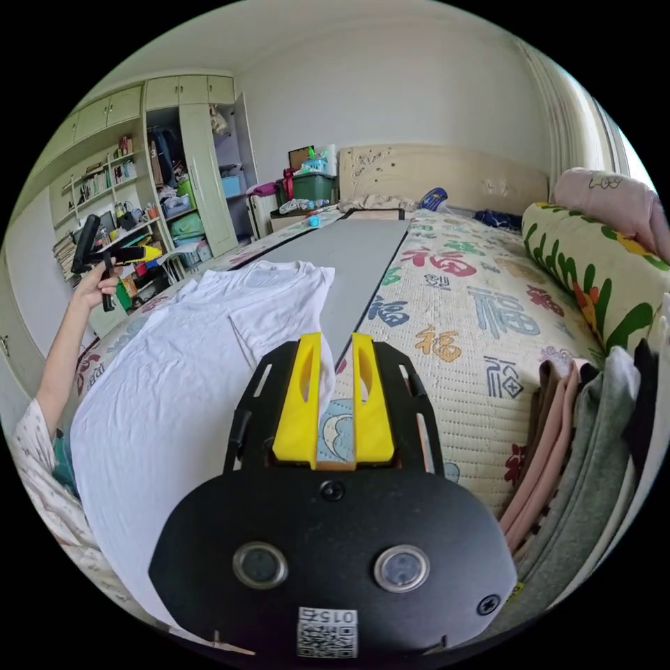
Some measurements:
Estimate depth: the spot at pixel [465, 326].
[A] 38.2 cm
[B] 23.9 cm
[A] 38.2 cm
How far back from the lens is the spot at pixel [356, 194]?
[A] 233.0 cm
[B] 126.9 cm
[A] 233.0 cm
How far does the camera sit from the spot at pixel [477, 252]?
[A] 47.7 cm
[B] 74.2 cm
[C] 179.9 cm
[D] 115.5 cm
[B] 74.2 cm
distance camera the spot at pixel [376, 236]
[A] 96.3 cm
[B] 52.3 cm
[A] 96.3 cm
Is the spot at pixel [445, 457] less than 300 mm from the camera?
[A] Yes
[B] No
[A] Yes
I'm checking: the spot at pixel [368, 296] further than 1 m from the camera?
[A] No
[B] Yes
[A] No
